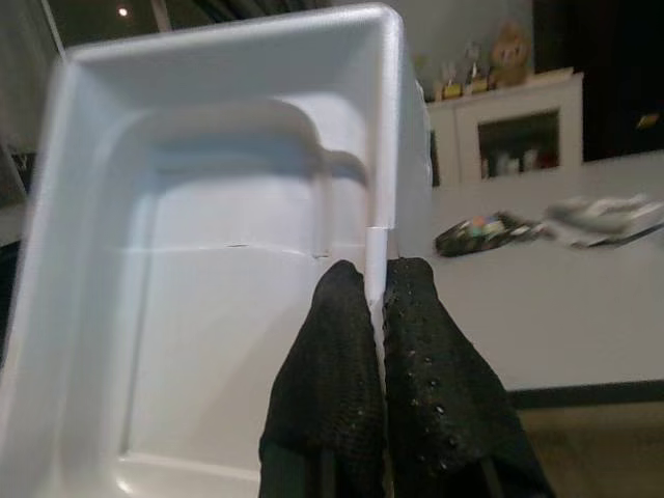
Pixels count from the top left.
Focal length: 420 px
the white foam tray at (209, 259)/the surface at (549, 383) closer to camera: The white foam tray at (209, 259)
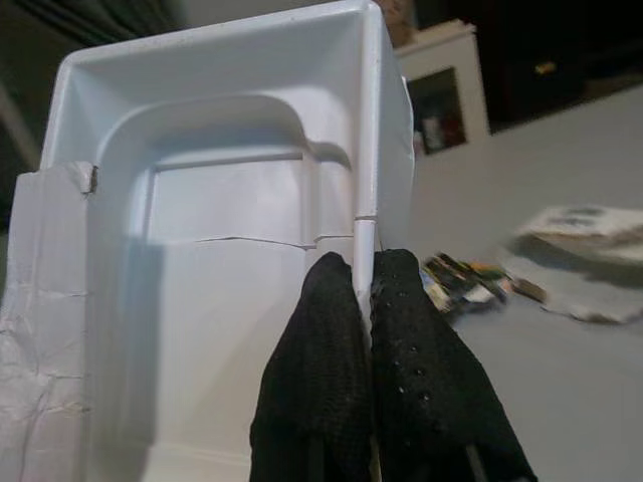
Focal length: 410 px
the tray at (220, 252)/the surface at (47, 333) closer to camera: The surface at (47, 333)
